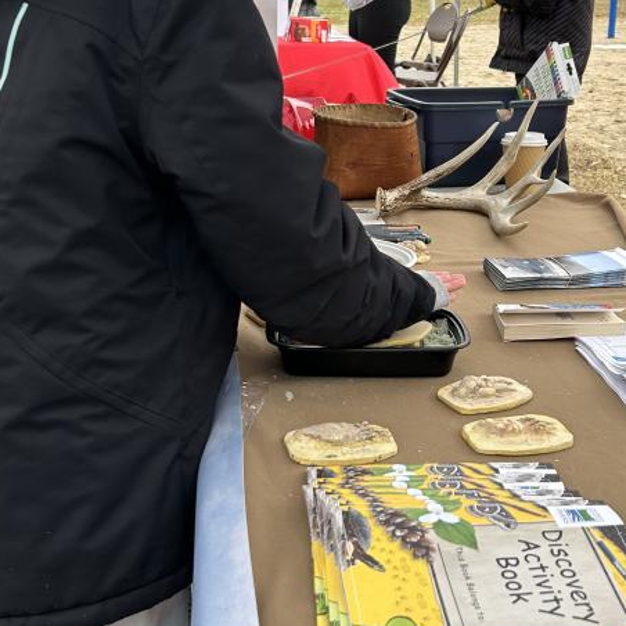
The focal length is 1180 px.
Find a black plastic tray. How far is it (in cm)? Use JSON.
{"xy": [373, 355], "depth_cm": 128.1}
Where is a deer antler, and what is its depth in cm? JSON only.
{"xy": [481, 187], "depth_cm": 211.8}
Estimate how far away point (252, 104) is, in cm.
96.0
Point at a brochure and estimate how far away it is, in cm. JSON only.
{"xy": [475, 582], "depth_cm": 90.1}
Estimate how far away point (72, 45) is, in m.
0.934
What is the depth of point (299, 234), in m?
1.023
